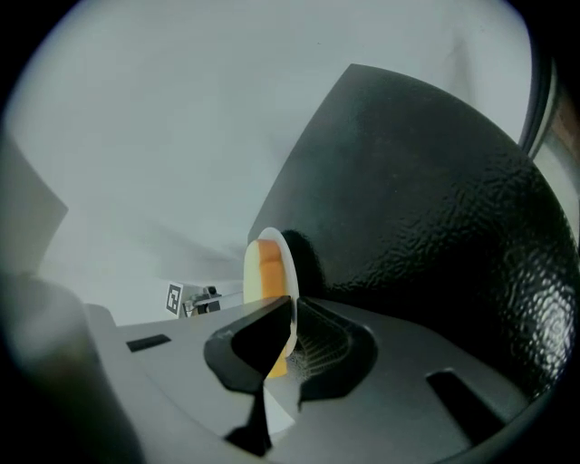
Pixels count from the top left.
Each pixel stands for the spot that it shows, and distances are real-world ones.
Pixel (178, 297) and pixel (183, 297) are 0.9 cm apart.
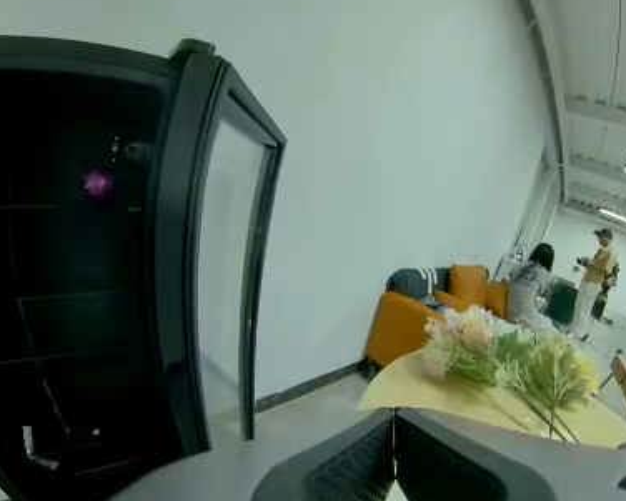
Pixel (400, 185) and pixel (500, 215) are 156.7 cm apart.
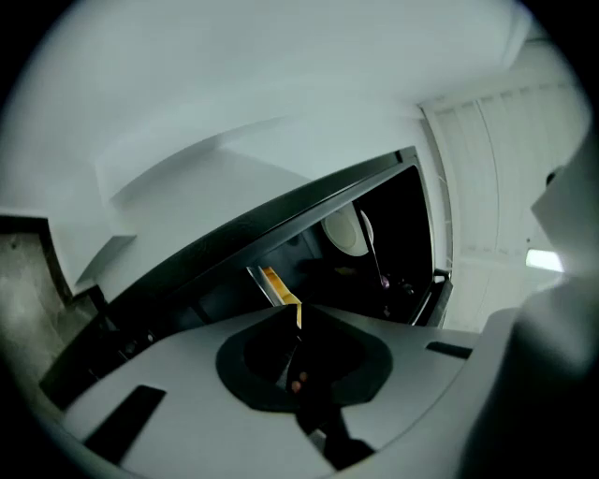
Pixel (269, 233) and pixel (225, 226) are 3.2 cm apart.
